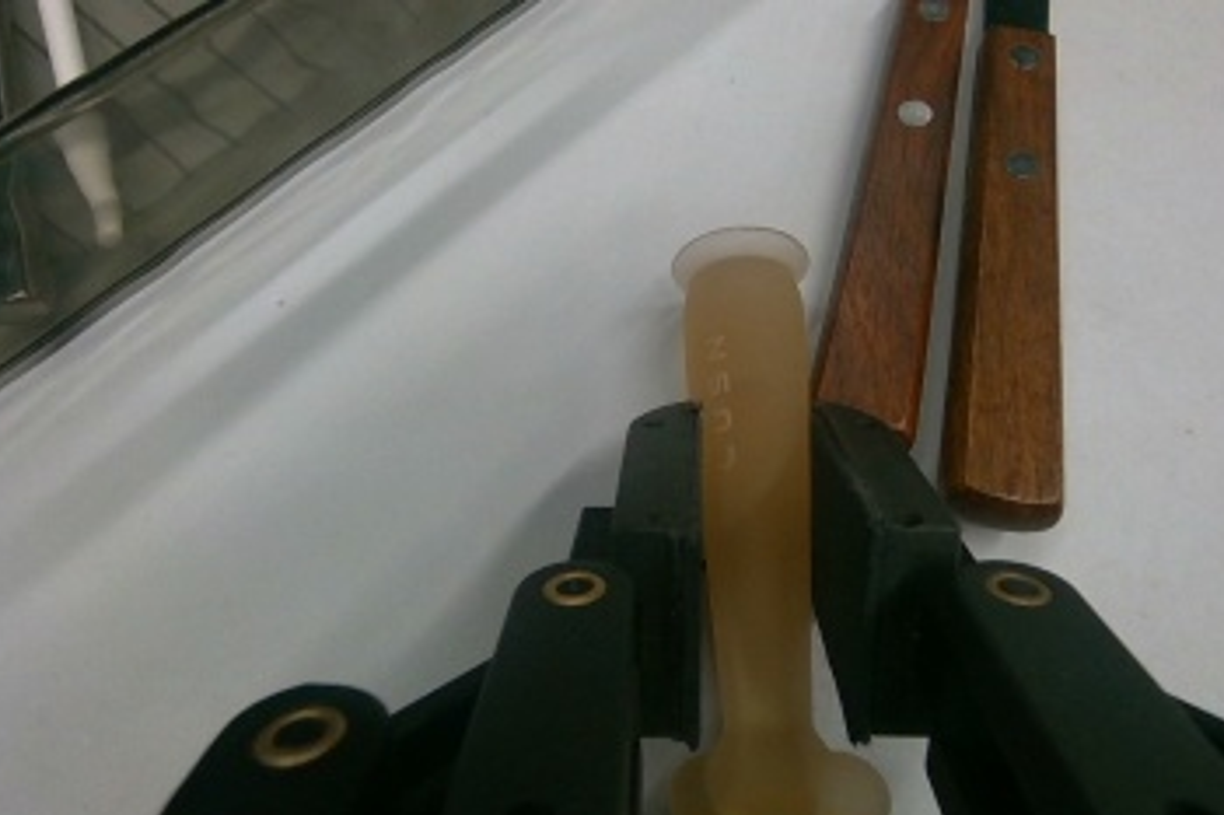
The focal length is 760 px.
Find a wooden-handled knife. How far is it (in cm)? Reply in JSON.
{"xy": [1001, 421], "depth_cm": 10.7}
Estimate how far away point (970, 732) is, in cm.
6.6
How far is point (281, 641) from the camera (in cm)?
10.5
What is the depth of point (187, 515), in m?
0.111
